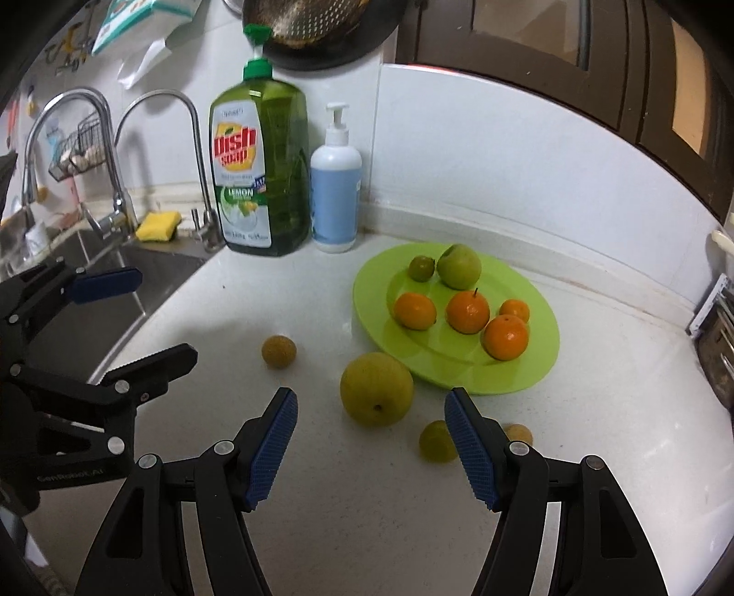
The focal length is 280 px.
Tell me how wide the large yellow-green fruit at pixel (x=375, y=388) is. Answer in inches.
That'd be about 1.9 inches.
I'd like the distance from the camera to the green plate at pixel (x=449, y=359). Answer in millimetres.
It's about 232 millimetres away.
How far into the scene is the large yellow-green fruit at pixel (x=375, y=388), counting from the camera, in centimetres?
It's 16.9 centimetres away.
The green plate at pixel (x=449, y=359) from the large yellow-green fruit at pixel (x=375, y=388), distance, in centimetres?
Approximately 9.0 centimetres.
